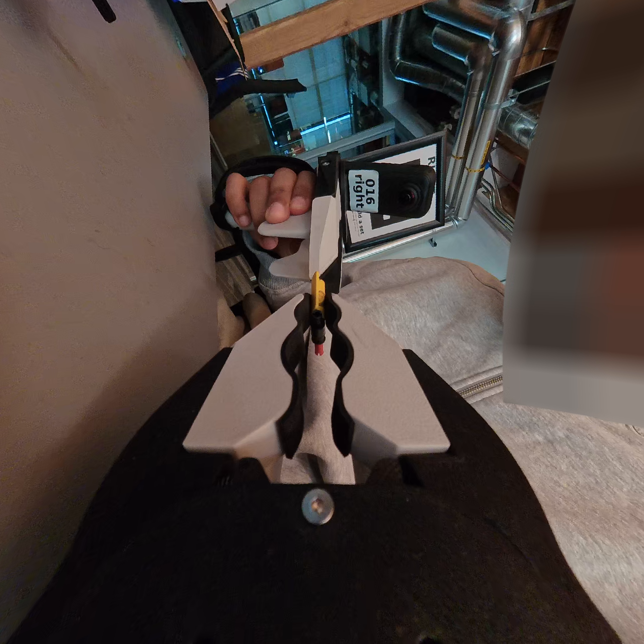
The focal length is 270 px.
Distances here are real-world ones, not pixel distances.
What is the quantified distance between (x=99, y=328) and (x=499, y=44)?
114.35 inches

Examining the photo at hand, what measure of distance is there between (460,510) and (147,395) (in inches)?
4.44

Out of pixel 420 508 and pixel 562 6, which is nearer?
pixel 420 508

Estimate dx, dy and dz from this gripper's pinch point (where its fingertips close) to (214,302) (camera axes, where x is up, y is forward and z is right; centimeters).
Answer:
(0.0, 5.3, -8.1)

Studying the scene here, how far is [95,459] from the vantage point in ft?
0.265

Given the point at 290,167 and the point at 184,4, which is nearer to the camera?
the point at 290,167

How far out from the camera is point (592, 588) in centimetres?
17.6

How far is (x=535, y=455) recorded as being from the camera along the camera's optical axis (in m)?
0.226

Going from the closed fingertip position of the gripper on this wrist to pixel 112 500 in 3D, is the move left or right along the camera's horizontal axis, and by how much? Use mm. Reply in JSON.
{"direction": "left", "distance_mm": 42}

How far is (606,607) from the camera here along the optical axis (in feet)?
0.558

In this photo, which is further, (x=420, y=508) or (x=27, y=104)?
(x=27, y=104)

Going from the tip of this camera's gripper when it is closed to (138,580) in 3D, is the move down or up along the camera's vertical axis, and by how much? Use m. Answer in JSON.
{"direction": "down", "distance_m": 0.054}

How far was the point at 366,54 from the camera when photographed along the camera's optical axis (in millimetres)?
4185

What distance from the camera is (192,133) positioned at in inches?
11.52

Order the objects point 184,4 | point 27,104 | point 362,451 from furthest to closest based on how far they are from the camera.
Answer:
1. point 184,4
2. point 27,104
3. point 362,451

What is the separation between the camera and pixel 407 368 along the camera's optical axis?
0.087 m

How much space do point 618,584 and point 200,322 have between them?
32.1cm

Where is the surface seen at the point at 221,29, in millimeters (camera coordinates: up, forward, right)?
(1791, 1656, -616)

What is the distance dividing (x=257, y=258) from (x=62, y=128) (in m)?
0.199

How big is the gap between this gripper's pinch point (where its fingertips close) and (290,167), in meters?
0.146

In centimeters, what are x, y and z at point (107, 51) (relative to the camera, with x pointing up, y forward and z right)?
(17.1, 17.0, -13.5)

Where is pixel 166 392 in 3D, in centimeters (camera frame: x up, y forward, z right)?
(-3.2, 12.1, -6.9)

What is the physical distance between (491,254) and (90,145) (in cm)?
337.5

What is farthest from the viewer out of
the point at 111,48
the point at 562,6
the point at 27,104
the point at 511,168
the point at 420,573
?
the point at 511,168

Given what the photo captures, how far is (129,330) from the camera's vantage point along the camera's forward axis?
0.365ft

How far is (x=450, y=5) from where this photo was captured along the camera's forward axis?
2.157 m

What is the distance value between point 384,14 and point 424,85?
1165 mm
